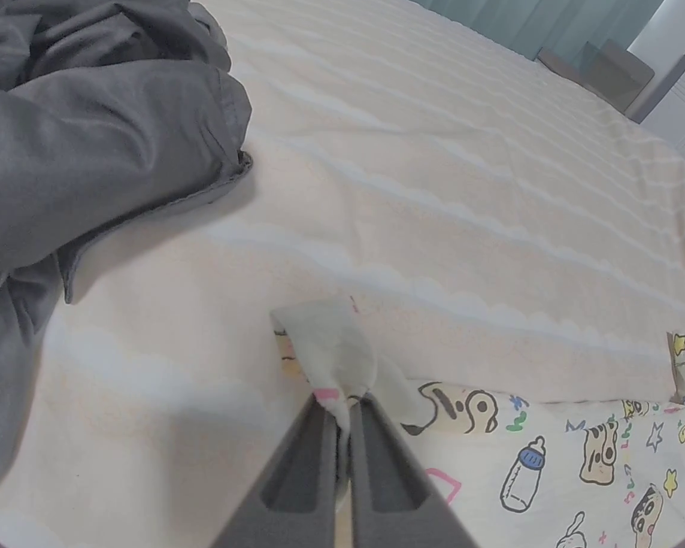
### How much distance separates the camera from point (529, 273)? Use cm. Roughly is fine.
20 centimeters

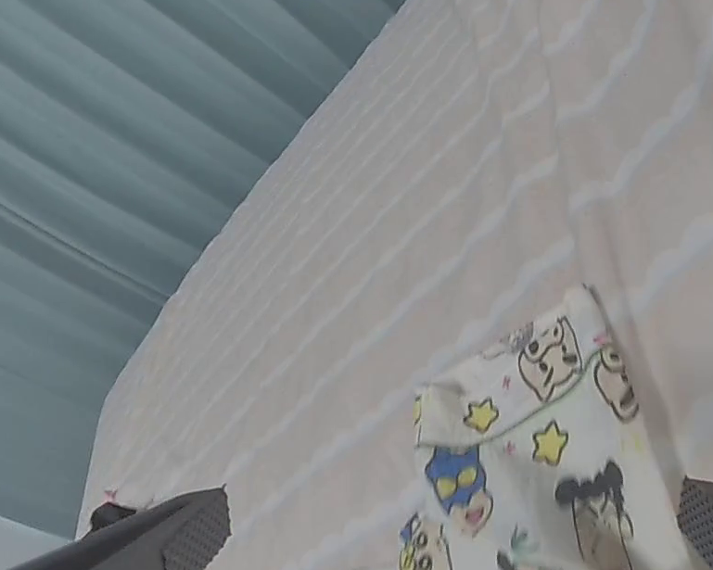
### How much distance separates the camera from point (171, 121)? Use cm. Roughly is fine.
133 centimeters

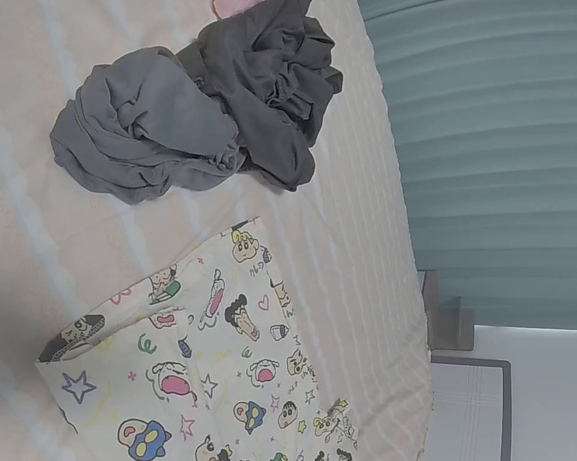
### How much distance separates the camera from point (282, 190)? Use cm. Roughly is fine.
50 centimeters

